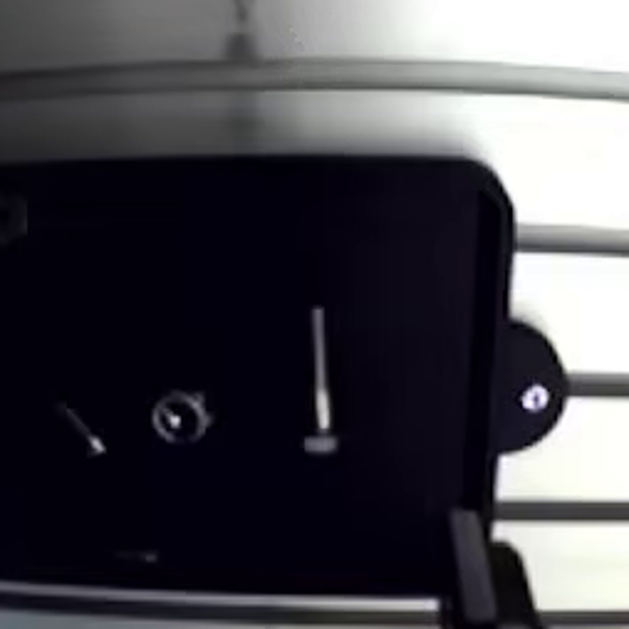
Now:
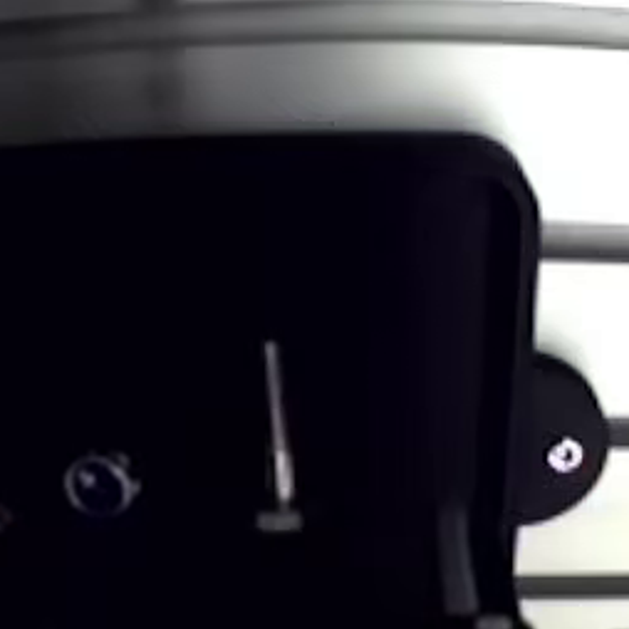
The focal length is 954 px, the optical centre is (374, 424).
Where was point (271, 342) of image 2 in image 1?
[318, 308]
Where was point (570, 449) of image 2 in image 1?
[538, 393]
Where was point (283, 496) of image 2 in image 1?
[323, 426]
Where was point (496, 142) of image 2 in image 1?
[484, 165]
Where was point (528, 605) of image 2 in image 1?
[508, 526]
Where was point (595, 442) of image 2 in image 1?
[557, 389]
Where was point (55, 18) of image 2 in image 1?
[163, 64]
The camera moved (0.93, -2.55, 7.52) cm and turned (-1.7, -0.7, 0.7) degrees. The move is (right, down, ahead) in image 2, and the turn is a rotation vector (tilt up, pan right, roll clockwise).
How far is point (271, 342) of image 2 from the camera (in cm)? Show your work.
Match in image 1: (318, 308)
Lens distortion: small
With the camera's turn undone = (318, 308) rotated by (1.7, 0.7, -0.7) degrees = (328, 280)
Disparity in y = 280 - 342 = -62 px
Pixels from centre = 280 - 424 = -144 px
Depth = (focal length * move down - pixels from centre * move ahead) / disparity = (954 * (-2.55) - (-144) * 7.52) / (-62) = (-2432.7 - (-1082.88)) / (-62) = -1349.82 / (-62) = 21.8 cm
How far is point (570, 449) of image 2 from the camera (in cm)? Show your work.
Match in image 1: (538, 393)
Lens distortion: small
With the camera's turn undone = (538, 393) rotated by (1.7, 0.7, -0.7) degrees = (550, 362)
Disparity in y = 362 - 449 = -87 px
Pixels from centre = 362 - 424 = -62 px
Depth = (focal length * move down - pixels from centre * move ahead) / disparity = (954 * (-2.55) - (-62) * 7.52) / (-87) = (-2432.7 - (-466.24)) / (-87) = -1966.46 / (-87) = 22.6 cm
